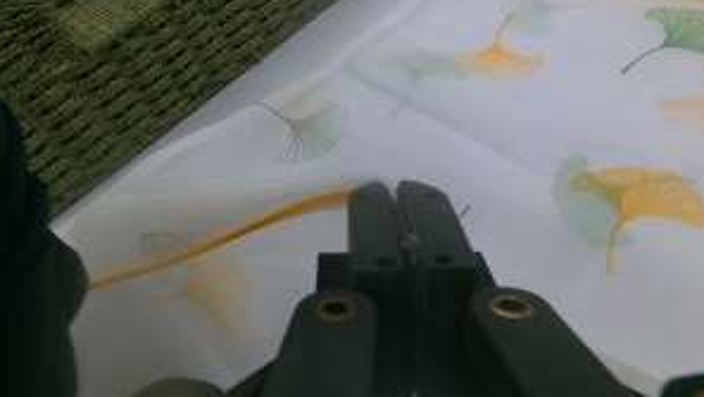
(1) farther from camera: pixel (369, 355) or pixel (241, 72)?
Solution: Pixel (241, 72).
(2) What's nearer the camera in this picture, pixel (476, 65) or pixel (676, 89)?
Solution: Pixel (676, 89).
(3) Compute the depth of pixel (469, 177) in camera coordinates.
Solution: Approx. 261 mm.
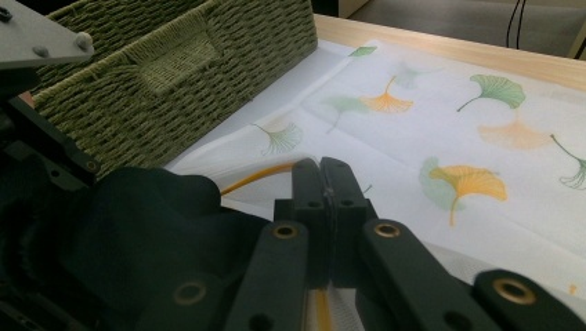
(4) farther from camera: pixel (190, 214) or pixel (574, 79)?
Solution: Pixel (574, 79).
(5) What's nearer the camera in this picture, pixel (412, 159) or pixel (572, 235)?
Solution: Pixel (572, 235).
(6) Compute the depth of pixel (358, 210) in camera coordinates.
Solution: Approx. 81 mm.
